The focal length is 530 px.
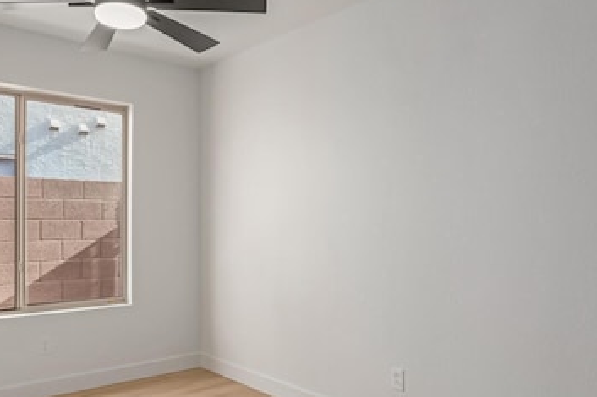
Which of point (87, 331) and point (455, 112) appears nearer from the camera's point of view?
point (455, 112)

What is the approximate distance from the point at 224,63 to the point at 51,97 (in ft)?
4.42

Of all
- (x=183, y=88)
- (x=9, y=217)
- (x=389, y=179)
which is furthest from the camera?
(x=183, y=88)

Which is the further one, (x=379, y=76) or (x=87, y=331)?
(x=87, y=331)

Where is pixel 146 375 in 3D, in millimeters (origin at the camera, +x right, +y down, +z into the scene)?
(-1211, 1411, 4074)

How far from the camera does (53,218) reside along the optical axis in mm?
3828

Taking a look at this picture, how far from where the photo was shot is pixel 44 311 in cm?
368

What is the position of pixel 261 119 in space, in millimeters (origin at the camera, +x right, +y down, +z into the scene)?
(-284, -578, 3967)

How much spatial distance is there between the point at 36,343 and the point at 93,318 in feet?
1.44

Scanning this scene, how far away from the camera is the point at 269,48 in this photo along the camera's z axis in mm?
3910

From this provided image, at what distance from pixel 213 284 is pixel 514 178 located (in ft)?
8.58

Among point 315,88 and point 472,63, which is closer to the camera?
point 472,63

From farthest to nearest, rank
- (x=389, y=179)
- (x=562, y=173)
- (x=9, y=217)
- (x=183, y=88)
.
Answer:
1. (x=183, y=88)
2. (x=9, y=217)
3. (x=389, y=179)
4. (x=562, y=173)

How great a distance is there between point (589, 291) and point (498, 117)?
0.88 m

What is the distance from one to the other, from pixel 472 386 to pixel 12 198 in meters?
3.18

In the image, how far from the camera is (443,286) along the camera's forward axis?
9.15 ft

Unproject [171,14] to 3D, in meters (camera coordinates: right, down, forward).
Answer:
(-0.80, -1.15, 3.37)

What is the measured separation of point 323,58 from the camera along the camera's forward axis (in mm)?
3502

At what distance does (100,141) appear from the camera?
13.4 feet

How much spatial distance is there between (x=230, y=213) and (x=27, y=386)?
1.91 metres

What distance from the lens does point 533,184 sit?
8.16ft

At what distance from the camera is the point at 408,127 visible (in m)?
2.99

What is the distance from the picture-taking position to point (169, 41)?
3.83m
